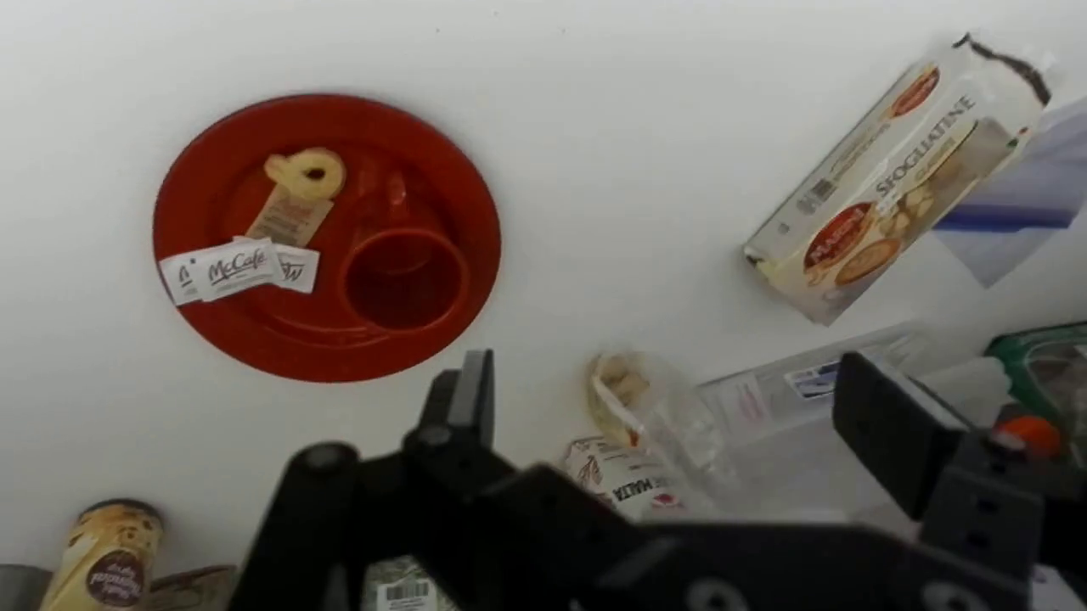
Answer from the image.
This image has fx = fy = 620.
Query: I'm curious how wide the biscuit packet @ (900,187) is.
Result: approximately 11.6 centimetres
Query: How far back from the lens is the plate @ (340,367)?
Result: approximately 55.0 centimetres
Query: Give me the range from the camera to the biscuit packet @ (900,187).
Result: approximately 53.1 centimetres
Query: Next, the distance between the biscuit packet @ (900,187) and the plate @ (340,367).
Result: approximately 50.8 centimetres
